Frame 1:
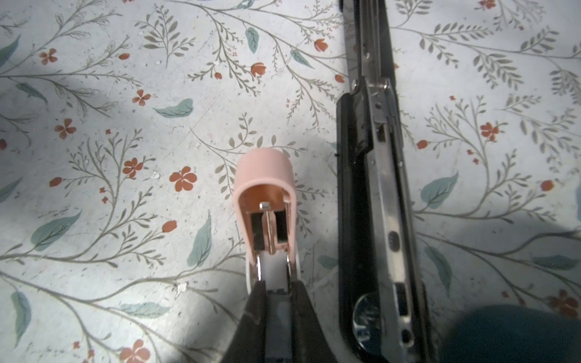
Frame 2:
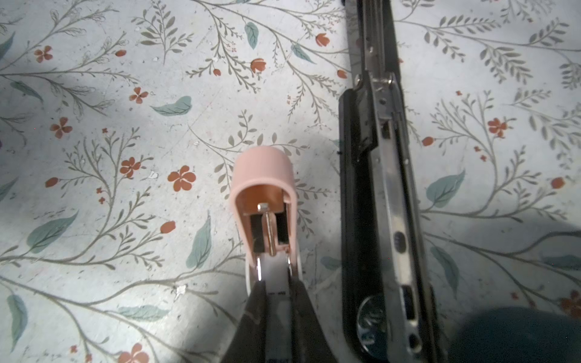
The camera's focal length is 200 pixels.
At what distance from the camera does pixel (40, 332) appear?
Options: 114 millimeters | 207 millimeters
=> 114 millimeters
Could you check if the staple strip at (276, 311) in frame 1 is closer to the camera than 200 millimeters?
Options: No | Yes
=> Yes
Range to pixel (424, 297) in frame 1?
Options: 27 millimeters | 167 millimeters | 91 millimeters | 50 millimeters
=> 91 millimeters
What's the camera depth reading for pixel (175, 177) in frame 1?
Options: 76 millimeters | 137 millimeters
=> 137 millimeters
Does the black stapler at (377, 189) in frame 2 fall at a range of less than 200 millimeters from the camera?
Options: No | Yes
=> Yes
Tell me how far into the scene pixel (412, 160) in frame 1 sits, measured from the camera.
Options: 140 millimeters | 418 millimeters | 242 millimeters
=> 140 millimeters
